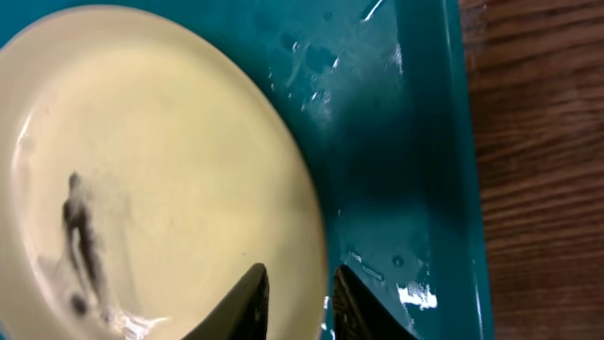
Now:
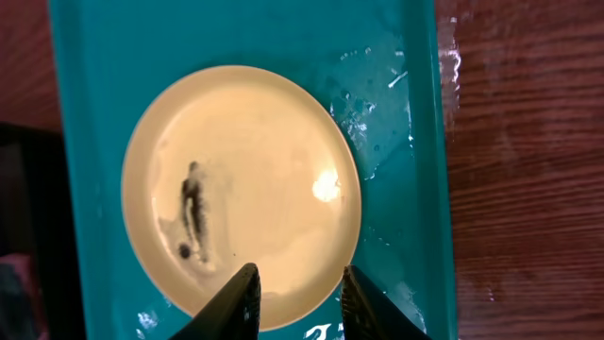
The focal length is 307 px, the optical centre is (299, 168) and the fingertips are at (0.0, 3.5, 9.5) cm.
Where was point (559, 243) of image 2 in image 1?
out of view
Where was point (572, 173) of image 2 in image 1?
out of view
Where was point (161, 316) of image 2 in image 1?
out of view
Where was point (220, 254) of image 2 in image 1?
[126, 310]
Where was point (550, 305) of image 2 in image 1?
out of view
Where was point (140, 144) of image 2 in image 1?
out of view
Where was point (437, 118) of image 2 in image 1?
[454, 65]
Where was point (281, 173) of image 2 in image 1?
[201, 189]
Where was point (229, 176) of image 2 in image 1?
[126, 196]
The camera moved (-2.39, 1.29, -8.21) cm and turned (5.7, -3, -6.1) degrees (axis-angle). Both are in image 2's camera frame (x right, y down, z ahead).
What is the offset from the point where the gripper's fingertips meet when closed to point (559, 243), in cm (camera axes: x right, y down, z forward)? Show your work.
Match in image 1: out of view, so can't triangulate
Depth ≈ 17.6 cm
Right of the camera ≈ 15.1 cm
Down from the camera ≈ 4.3 cm
Offset = (right, down, depth) - fingertips = (15.1, 4.3, 17.6) - (0.0, 3.5, 9.5) = (15.1, 0.8, 8.1) cm
If I closed now, would that point be between the fingertips? no
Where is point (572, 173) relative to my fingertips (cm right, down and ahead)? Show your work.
Match in image 1: out of view, so can't triangulate
Depth ≈ 17.2 cm
Right of the camera ≈ 15.5 cm
Down from the camera ≈ 0.2 cm
Offset = (right, down, depth) - fingertips = (15.5, 0.2, 17.2) - (0.0, 3.5, 9.5) = (15.5, -3.3, 7.7) cm
If I closed now, would that point be between the fingertips? no
